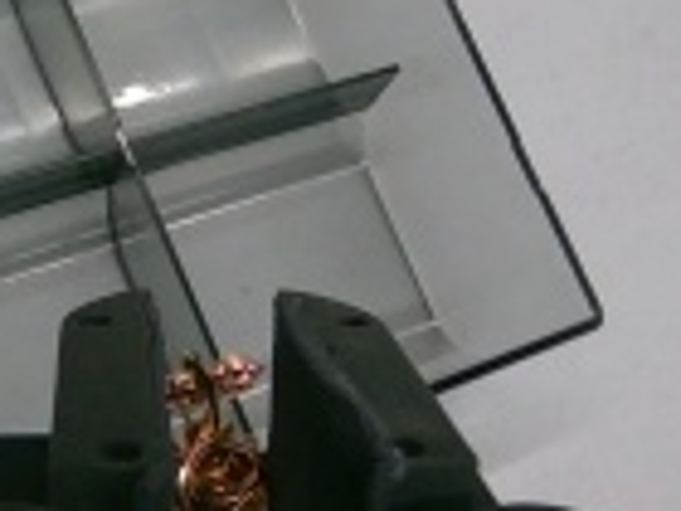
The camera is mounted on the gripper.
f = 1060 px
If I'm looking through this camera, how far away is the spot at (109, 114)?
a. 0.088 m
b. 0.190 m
b.
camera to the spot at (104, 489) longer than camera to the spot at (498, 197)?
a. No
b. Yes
a.
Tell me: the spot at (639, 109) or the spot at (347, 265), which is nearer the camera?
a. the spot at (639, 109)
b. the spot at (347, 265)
b.
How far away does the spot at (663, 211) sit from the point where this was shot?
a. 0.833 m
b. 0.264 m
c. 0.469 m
b.
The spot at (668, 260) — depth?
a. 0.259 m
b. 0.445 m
a.
